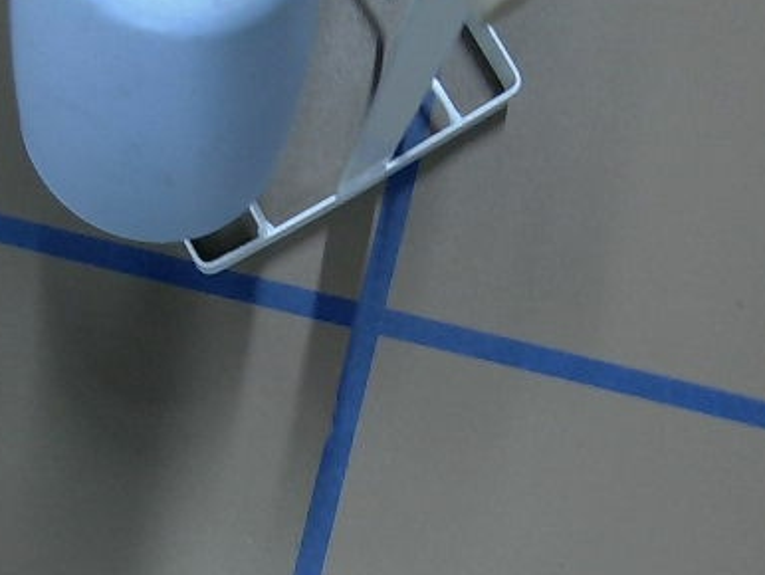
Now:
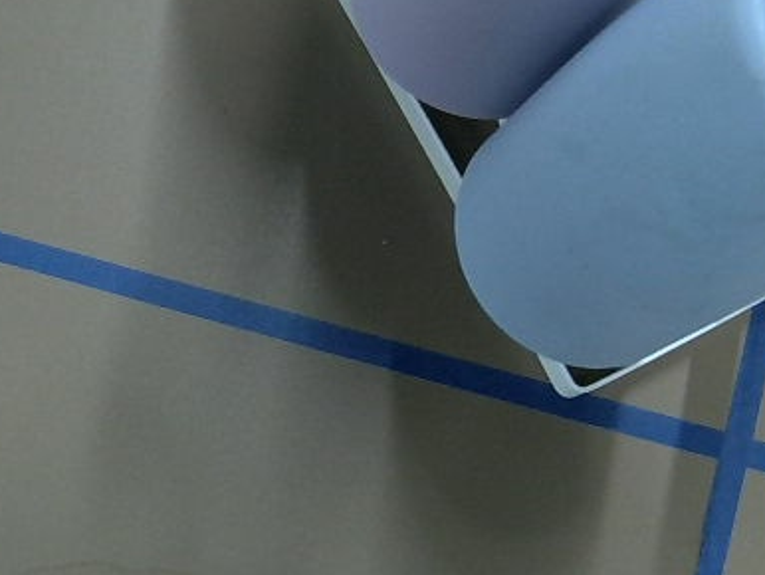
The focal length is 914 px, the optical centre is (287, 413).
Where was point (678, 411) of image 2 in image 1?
[315, 284]
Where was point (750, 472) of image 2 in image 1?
[381, 339]
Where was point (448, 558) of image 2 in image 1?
[96, 427]
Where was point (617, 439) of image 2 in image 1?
[256, 311]
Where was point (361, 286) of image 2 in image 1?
[7, 172]
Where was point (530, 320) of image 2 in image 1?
[72, 198]
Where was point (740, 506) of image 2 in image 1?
[372, 371]
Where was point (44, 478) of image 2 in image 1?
out of view
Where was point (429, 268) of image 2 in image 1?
hidden
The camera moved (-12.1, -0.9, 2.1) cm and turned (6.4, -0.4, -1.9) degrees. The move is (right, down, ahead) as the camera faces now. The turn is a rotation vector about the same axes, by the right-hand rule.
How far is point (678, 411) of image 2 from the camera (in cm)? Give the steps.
In image 1: (315, 284)
Lens distortion: small
With the camera's turn undone = (315, 284) rotated by (-6.4, 0.4, 1.9) degrees = (324, 388)
Disparity in x = 324 - 678 = -354 px
Pixels from centre = 324 - 287 = 37 px
Depth = (focal length × move right - pixels from centre × move ahead) / disparity = (914 × (-12.1) - 37 × 2.1) / (-354) = (-11059.4 - 77.7) / (-354) = -11137.1 / (-354) = 31.5 cm
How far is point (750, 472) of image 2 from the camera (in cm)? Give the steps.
In image 1: (381, 339)
Lens distortion: small
With the camera's turn undone = (381, 339) rotated by (-6.4, 0.4, 1.9) degrees = (388, 444)
Disparity in x = 388 - 750 = -362 px
Pixels from centre = 388 - 287 = 101 px
Depth = (focal length × move right - pixels from centre × move ahead) / disparity = (914 × (-12.1) - 101 × 2.1) / (-362) = (-11059.4 - 212.1) / (-362) = -11271.5 / (-362) = 31.1 cm
